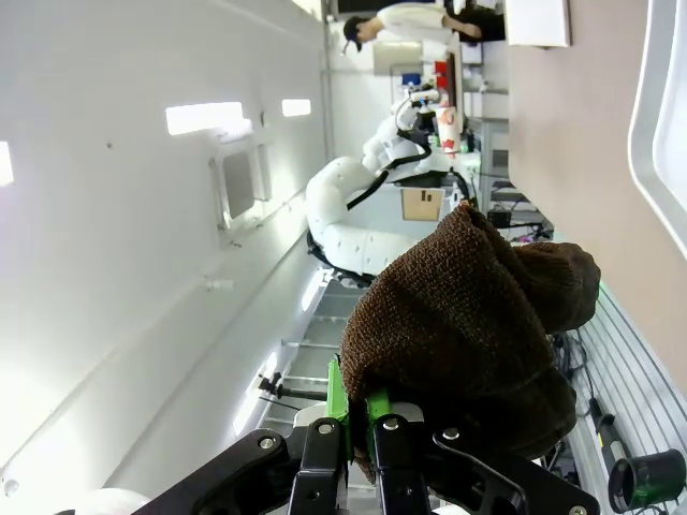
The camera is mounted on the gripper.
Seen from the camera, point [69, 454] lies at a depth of 137.4cm.
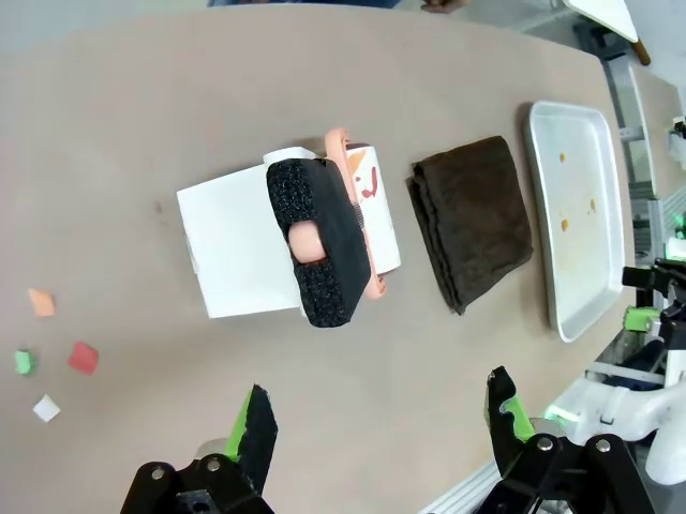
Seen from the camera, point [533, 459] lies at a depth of 7.8cm.
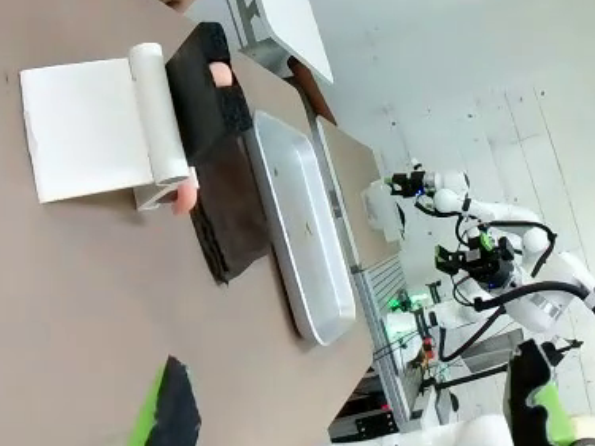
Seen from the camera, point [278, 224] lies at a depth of 77.7cm.
